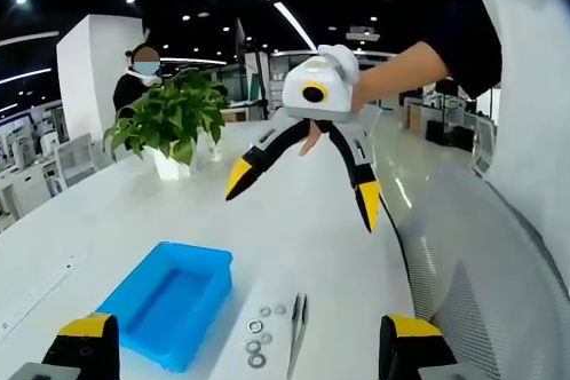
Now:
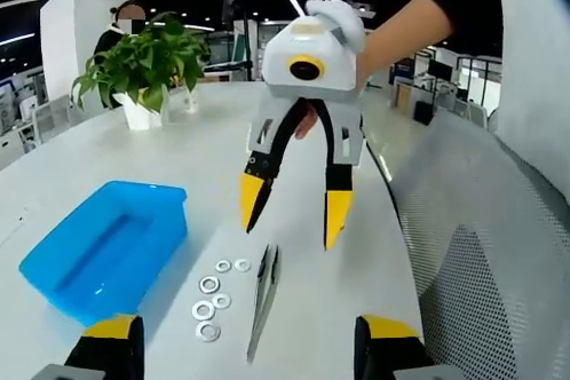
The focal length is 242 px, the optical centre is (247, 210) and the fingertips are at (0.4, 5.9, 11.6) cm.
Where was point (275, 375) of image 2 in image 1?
out of view
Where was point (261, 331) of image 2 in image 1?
[296, 359]
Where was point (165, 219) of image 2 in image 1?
[215, 277]
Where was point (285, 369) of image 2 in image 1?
out of view
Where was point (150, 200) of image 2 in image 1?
[200, 260]
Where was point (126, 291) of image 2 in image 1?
[192, 336]
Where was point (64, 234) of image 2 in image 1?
[127, 289]
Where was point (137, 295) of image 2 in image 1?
[199, 338]
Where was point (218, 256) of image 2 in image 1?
[259, 304]
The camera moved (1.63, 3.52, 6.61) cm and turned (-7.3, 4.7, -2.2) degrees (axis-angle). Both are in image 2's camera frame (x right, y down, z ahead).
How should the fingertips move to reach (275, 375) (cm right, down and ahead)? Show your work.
Match in image 1: out of view, so can't triangulate
Estimated depth ≈ 14.0 cm
Right of the camera ≈ 2.0 cm
Down from the camera ≈ 11.6 cm
From the fingertips = (right, down, depth) - fingertips = (2.0, 11.6, 14.0) - (0.4, 5.9, 11.6) = (1.6, 5.7, 2.4) cm
Between the fingers? no
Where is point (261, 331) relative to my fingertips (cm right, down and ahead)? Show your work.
Match in image 1: (296, 359)
Lens distortion: too large to triangulate
Estimated depth ≈ 17.1 cm
Right of the camera ≈ 1.1 cm
Down from the camera ≈ 9.5 cm
From the fingertips = (right, down, depth) - fingertips = (1.1, 9.5, 17.1) - (0.4, 5.9, 11.6) = (0.7, 3.6, 5.5) cm
Between the fingers? no
